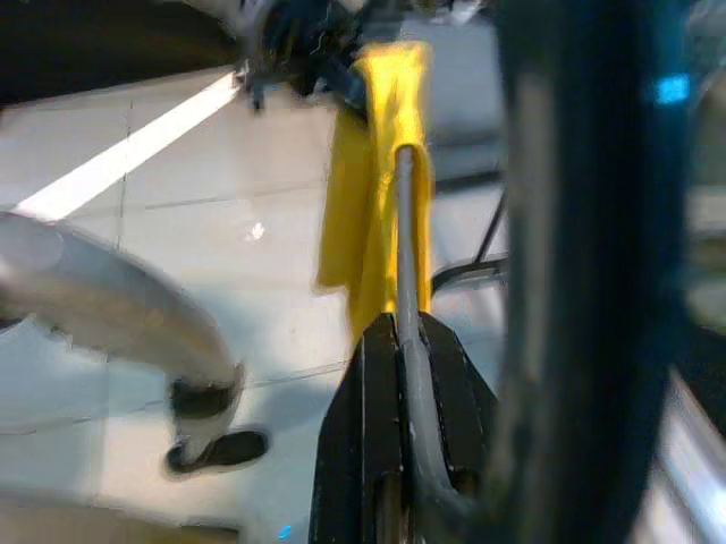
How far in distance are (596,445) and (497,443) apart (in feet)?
0.048

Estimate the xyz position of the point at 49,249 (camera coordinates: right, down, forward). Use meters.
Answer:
(-0.253, -0.012, 0.371)

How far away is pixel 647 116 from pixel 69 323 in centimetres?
45.6

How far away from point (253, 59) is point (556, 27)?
0.856 feet

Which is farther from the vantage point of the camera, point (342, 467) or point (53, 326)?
point (53, 326)

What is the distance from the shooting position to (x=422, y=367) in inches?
3.15

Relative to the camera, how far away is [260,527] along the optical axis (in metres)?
0.755

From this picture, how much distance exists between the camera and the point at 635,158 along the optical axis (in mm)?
47

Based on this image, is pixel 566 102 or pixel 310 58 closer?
pixel 566 102

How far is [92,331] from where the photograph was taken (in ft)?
1.366

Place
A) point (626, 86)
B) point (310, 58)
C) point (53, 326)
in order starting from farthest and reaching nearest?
point (53, 326)
point (310, 58)
point (626, 86)

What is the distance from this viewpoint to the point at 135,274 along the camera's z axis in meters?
0.435

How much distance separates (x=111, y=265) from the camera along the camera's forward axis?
16.34 inches

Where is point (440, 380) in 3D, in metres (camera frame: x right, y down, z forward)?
(0.013, 0.019, 0.077)

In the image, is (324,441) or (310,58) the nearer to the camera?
(324,441)

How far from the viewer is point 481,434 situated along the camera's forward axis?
0.225ft

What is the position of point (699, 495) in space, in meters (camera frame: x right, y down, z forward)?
(0.612, 0.418, 0.832)

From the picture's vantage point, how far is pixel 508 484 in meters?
0.061

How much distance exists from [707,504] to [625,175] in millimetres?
1071

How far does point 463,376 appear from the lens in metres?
0.079

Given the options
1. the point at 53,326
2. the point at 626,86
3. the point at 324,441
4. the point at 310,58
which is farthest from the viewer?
the point at 53,326

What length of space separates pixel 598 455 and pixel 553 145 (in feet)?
0.115
